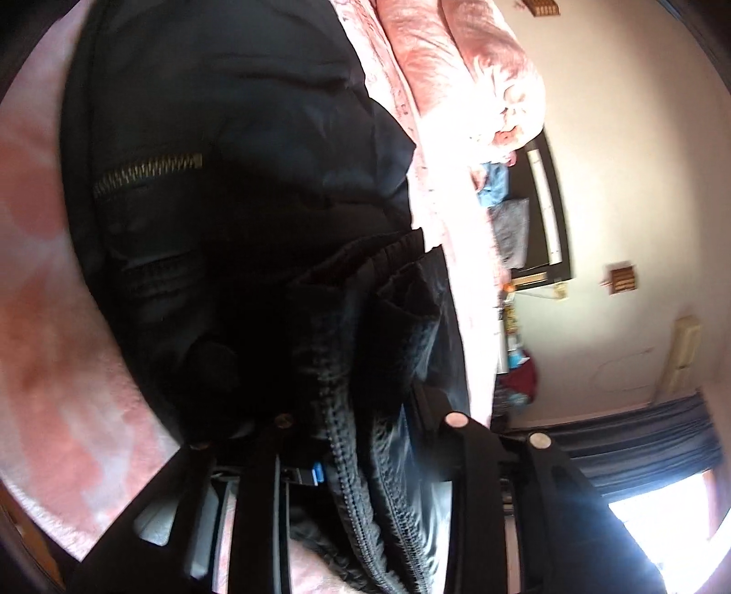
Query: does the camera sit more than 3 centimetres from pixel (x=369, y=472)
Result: Yep.
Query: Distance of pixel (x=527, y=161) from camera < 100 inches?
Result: Yep.
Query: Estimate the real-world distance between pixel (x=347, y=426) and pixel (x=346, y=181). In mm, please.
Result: The distance is about 125 millimetres.
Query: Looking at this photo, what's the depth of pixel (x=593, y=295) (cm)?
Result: It's about 163.1 centimetres away.
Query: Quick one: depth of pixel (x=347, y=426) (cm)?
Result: About 7.9 centimetres from the camera.
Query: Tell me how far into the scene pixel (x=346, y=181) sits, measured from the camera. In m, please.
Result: I'd say 0.147 metres.
